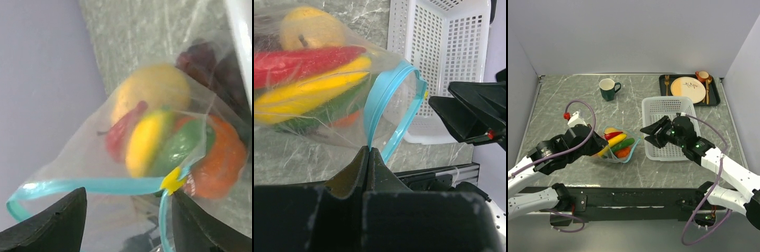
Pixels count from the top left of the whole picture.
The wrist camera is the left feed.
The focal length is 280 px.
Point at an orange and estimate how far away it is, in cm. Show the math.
Location: (222, 159)
Edges: (206, 197), (232, 126)
Size in pixels = √((232 − 206)² + (197 − 126)²) = 76 px
Actual size ≈ 6.9 cm
Depth = focal length × actual size ÷ size in pixels = 280 × 6.9 ÷ 76 = 25.4 cm
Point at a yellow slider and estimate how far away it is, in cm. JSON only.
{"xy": [172, 179], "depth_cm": 17.0}
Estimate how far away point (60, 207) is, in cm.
11.6
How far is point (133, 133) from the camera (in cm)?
25.8
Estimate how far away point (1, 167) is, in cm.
69.9
